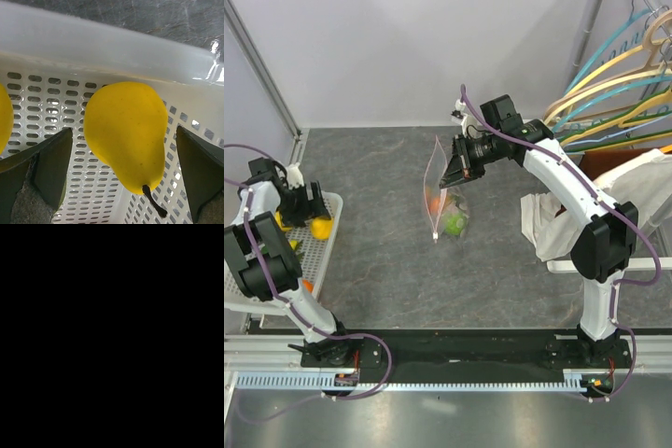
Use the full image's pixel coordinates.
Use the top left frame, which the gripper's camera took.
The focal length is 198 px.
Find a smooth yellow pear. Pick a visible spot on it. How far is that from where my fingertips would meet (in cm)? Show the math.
Where the fingertips would meet: at (123, 132), depth ≈ 14.9 cm
Smooth yellow pear: at (122, 130), depth ≈ 13.8 cm
Ahead = object depth - fingertip depth = 13.8 - 14.9 = -1.1 cm
Right of the fingertips ≈ -0.1 cm
Down from the fingertips ≈ -0.3 cm
Distance = sqrt(ahead^2 + right^2 + down^2) = sqrt((-1.1)^2 + (-0.1)^2 + (-0.3)^2) = 1.1 cm
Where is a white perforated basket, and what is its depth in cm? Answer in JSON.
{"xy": [113, 47], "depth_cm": 7.6}
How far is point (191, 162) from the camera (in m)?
0.114
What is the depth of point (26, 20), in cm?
6.7
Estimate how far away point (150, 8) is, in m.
0.172
